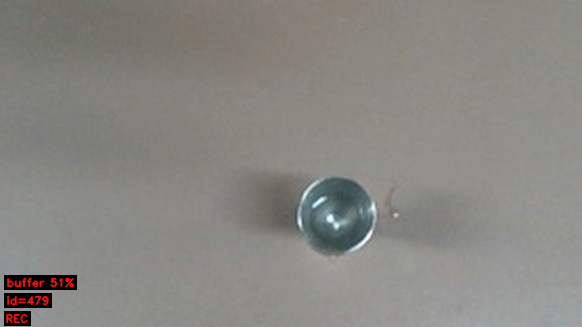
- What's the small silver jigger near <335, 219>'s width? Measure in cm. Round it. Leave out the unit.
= 5
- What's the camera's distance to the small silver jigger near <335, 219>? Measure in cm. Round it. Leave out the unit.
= 53
